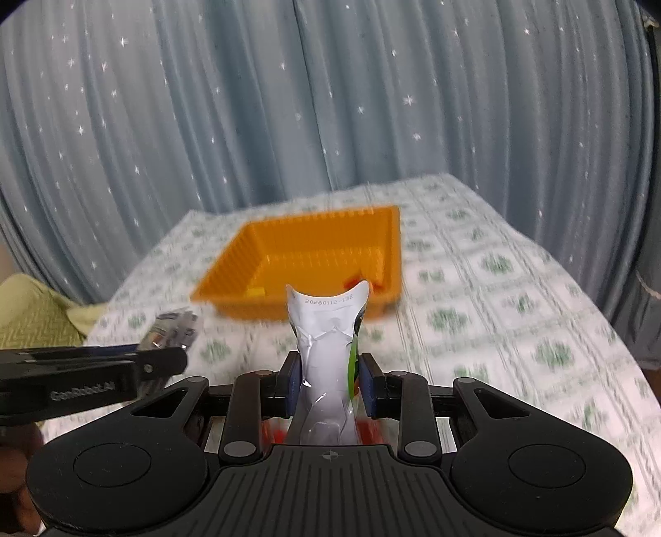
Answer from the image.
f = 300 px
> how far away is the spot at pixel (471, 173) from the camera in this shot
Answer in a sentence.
In camera coordinates, the spot at pixel (471, 173) has a depth of 84.2 centimetres.
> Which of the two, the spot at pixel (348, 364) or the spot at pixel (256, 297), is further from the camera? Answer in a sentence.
Of the spot at pixel (348, 364) and the spot at pixel (256, 297), the camera is farther from the spot at pixel (256, 297).
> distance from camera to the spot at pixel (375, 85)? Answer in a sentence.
The image puts the spot at pixel (375, 85) at a depth of 69.0 centimetres.
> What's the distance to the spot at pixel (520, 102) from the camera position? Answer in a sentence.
The spot at pixel (520, 102) has a depth from the camera of 64.8 centimetres.
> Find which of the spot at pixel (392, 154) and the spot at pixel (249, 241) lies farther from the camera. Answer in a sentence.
Between the spot at pixel (392, 154) and the spot at pixel (249, 241), the greater distance from the camera belongs to the spot at pixel (392, 154).
